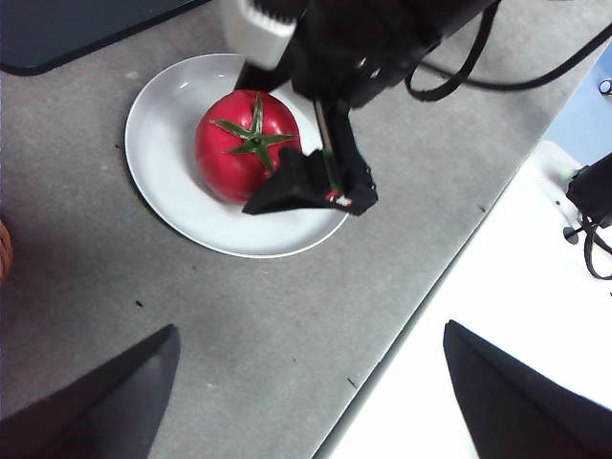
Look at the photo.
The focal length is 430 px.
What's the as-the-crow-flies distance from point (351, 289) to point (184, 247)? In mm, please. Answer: Approximately 133 mm.
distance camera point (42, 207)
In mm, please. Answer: Approximately 292 mm.
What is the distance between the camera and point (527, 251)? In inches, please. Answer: Approximately 16.8 in.
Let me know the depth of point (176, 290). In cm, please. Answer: Approximately 30.0 cm.
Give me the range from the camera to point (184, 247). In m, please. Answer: Approximately 0.314 m.
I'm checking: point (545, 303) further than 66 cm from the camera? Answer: No.
